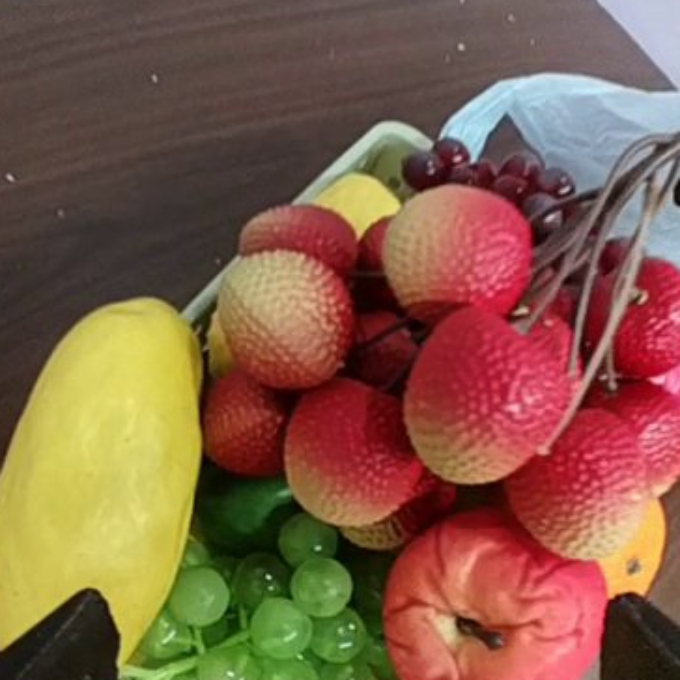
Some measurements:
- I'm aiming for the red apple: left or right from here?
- right
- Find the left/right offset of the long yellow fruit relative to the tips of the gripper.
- left 66 mm
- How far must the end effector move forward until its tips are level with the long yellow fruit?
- 53 mm
